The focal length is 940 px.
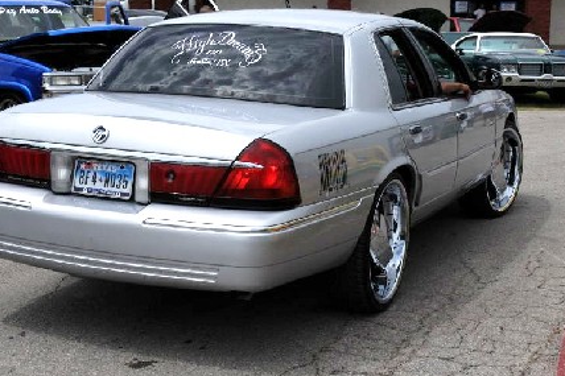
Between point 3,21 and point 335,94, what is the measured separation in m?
7.44

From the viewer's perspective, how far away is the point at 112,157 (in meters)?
4.30

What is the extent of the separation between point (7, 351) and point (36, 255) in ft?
1.56

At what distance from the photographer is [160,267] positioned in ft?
13.7

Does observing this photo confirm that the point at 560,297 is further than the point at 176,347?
Yes

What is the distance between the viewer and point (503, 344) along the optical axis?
466 centimetres

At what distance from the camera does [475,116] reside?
6.43m

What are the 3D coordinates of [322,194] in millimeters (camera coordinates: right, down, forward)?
(188, 31, 4371)

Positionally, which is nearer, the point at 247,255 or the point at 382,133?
the point at 247,255

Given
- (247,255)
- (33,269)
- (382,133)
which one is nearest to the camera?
(247,255)

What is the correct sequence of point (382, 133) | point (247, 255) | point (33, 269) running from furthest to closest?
1. point (33, 269)
2. point (382, 133)
3. point (247, 255)

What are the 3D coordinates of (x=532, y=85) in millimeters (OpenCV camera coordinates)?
(4764, -1961, 17910)

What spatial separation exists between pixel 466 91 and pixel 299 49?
4.92ft

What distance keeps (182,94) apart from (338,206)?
1.16m

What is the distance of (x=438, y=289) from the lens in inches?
219

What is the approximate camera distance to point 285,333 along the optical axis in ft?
15.6

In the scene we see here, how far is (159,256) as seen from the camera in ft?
13.6

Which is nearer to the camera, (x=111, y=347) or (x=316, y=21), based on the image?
(x=111, y=347)

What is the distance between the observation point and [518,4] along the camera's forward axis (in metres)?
32.0

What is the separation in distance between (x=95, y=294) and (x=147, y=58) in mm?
1401

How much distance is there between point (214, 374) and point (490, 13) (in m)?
19.1

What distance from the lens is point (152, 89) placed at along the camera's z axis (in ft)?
17.0

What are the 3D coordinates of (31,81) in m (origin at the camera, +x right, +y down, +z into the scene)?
(-2.74, -1.16, 10.14)
